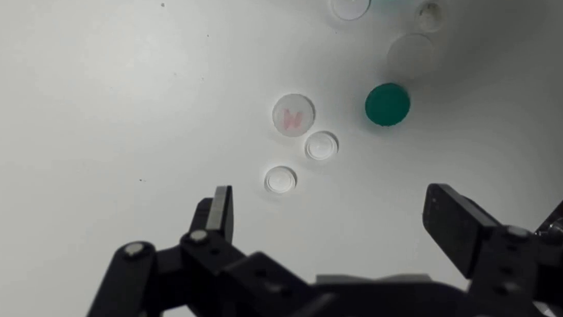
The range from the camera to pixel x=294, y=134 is 0.35 m.
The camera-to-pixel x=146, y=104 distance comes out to 0.33 m.
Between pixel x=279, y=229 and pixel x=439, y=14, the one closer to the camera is pixel x=439, y=14.
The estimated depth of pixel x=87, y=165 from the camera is 0.35 m.
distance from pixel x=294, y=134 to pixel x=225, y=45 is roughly 0.11 m
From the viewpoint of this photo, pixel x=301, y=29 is 0.31 m away.
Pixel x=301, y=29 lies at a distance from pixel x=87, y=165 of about 0.25 m.
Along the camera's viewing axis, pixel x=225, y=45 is 0.31 m out.
